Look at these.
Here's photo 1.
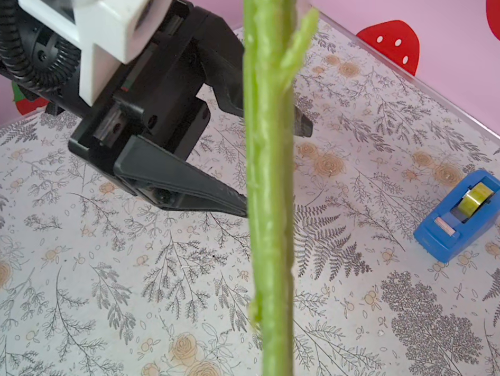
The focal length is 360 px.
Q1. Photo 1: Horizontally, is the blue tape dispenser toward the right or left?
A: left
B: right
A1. B: right

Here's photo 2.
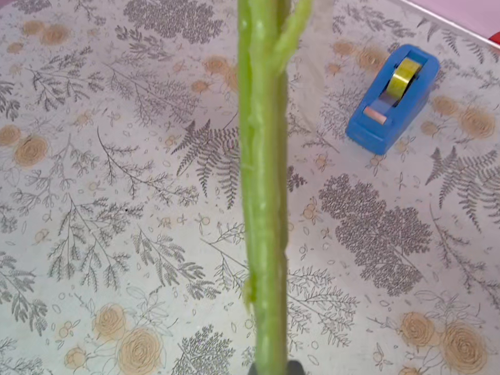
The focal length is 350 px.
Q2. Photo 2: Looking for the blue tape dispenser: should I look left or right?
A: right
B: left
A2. A: right

